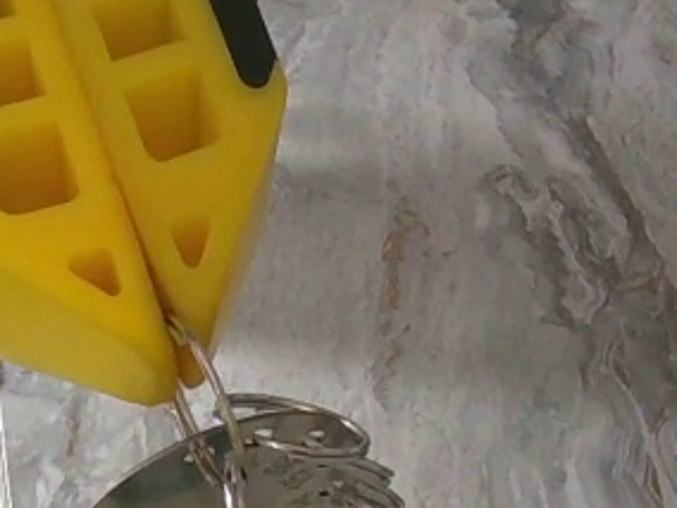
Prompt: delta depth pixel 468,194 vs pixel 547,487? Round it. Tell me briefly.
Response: Roughly 10 centimeters farther from the camera.

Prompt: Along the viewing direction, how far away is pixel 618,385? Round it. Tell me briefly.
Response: That's 43 centimeters.

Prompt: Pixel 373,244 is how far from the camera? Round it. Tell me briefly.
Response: It's 47 centimeters away.

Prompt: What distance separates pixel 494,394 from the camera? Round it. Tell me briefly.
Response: I'd say 42 centimeters.

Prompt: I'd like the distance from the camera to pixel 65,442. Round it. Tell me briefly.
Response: Estimated at 39 centimeters.

